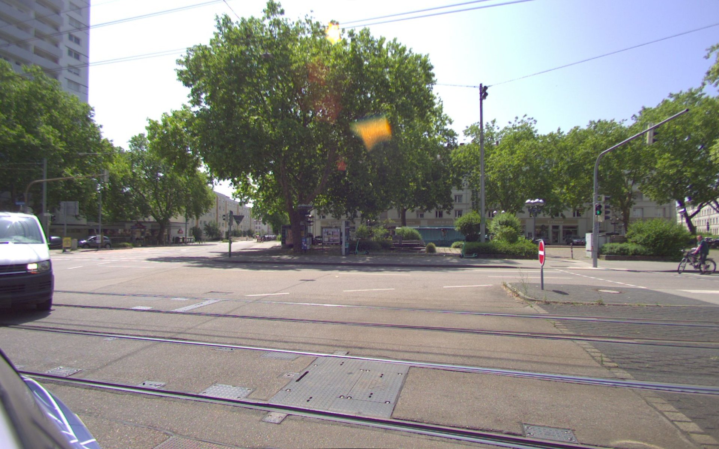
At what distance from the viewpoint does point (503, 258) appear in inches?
895

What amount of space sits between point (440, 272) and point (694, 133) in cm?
5029

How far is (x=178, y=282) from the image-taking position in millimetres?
11672

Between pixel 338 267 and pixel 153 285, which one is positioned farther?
pixel 338 267

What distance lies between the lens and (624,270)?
16691 mm

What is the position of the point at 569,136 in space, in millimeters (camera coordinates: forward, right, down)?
(51442, 29661, -11700)

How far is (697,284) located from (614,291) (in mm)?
4097

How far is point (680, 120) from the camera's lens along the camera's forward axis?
4143 cm

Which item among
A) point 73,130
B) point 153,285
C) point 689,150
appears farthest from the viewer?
point 73,130

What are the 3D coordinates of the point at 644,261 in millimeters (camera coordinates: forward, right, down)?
(20730, 16133, 2048)

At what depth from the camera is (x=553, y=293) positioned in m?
8.79

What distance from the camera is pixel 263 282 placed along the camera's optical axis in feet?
38.4

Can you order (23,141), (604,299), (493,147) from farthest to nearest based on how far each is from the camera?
(493,147) > (23,141) > (604,299)

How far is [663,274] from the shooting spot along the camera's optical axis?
14913 mm

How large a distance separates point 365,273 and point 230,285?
20.1ft

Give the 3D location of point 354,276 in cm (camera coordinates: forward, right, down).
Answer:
(1390, 2, 194)

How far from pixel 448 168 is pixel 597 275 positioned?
44640 millimetres

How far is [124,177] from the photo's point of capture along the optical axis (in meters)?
56.6

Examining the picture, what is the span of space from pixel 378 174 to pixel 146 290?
27.1 m

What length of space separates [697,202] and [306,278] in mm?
47919

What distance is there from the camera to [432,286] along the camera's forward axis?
35.0 feet

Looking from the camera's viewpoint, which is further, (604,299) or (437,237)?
(437,237)

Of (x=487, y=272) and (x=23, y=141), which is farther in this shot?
(x=23, y=141)
